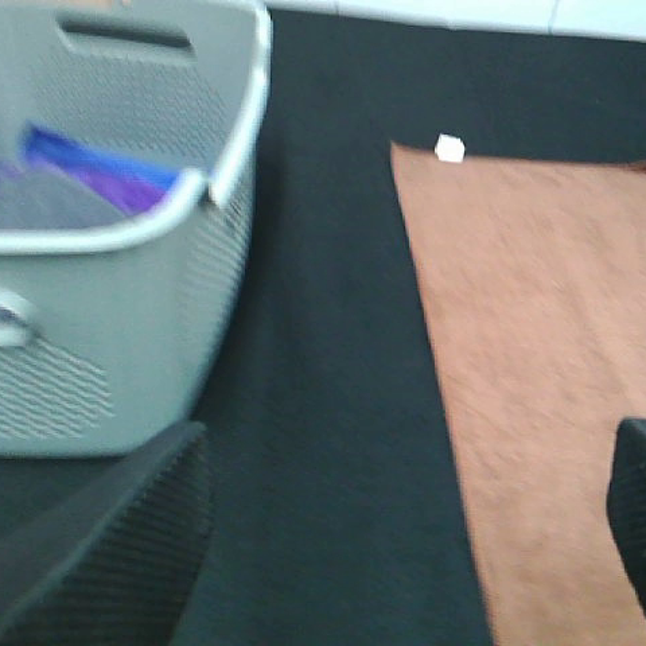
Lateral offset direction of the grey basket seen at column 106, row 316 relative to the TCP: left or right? left
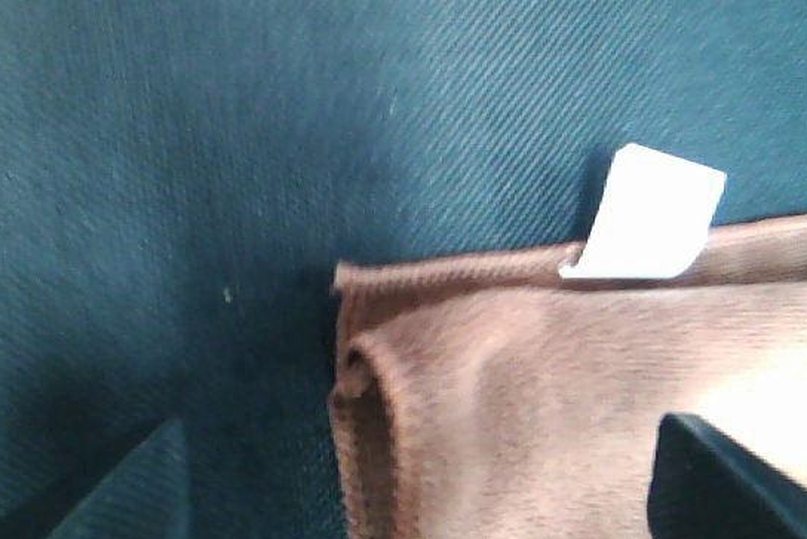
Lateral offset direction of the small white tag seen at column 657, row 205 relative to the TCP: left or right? right
